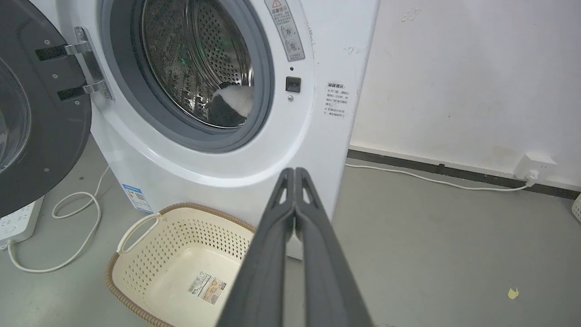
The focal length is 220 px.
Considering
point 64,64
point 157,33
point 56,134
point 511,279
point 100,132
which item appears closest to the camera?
point 64,64

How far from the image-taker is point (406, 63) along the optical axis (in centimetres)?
71.5

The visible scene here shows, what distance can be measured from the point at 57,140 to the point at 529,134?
1310 millimetres

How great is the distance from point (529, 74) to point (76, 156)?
121.3 cm

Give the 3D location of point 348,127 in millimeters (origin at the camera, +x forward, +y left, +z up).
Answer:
(326, -87, 50)

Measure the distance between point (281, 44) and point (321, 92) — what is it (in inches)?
3.41

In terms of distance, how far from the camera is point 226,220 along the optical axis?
54.5 centimetres

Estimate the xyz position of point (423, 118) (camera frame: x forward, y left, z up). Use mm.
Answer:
(795, -485, 153)

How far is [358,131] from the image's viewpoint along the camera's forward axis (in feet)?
2.99

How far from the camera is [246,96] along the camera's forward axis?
0.61m

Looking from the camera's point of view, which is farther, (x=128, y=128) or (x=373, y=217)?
(x=373, y=217)

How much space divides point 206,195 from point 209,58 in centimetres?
38.7

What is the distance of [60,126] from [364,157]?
0.95 m

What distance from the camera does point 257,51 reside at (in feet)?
1.04

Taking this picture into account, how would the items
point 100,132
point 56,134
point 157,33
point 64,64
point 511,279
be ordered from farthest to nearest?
point 511,279, point 100,132, point 157,33, point 56,134, point 64,64

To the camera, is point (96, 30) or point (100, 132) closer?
point (96, 30)

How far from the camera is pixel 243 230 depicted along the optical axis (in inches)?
20.99

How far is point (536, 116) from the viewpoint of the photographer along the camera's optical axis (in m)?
0.68

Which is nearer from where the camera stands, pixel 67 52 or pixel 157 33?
pixel 67 52

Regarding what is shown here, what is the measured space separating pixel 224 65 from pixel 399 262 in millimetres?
764

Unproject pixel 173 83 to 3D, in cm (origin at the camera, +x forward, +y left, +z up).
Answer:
(54.5, 28.6, 19.2)

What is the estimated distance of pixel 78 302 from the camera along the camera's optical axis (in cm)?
51.8

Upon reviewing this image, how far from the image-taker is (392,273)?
0.59 meters
